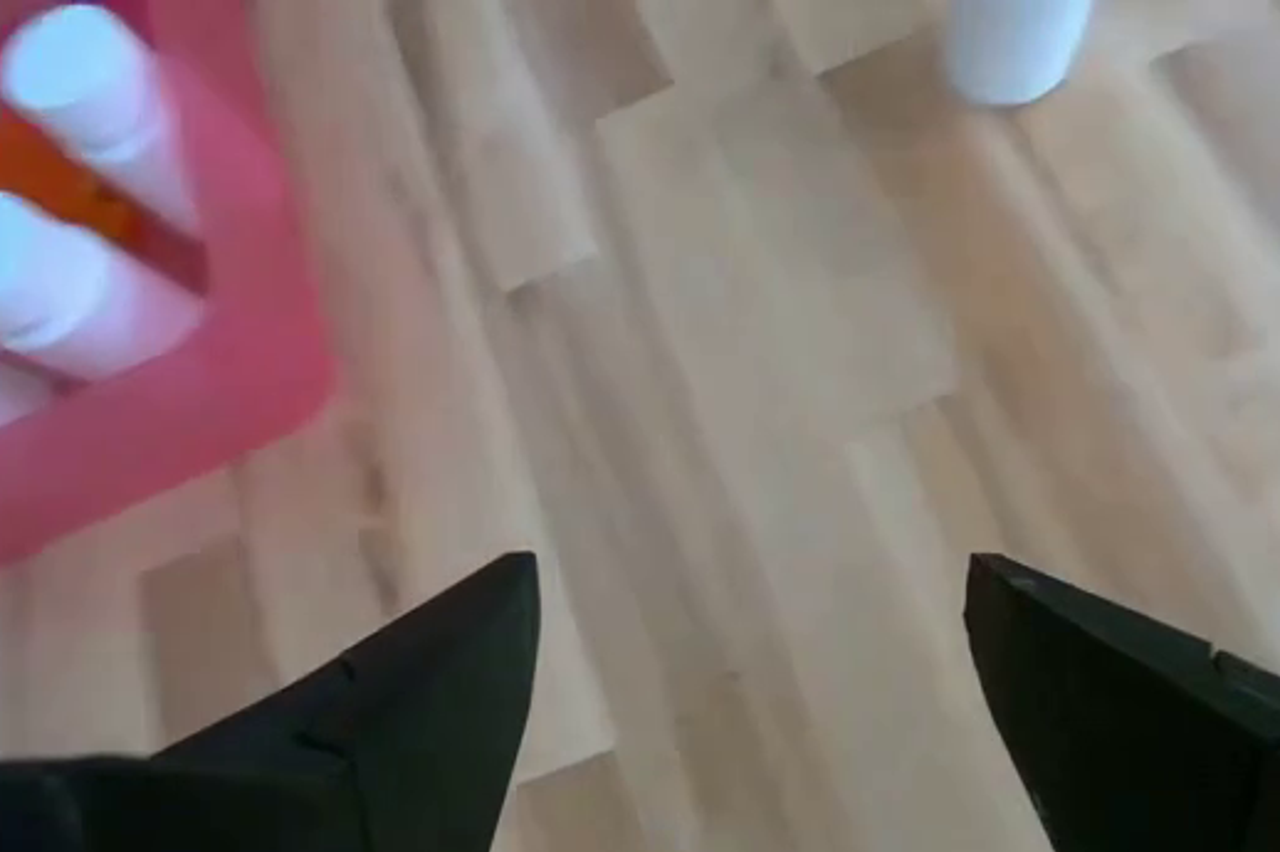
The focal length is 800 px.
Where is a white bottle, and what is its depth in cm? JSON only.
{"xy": [18, 272], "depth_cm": 20.8}
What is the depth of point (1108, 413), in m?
0.218
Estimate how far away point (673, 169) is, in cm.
26.3
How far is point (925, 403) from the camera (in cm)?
22.7
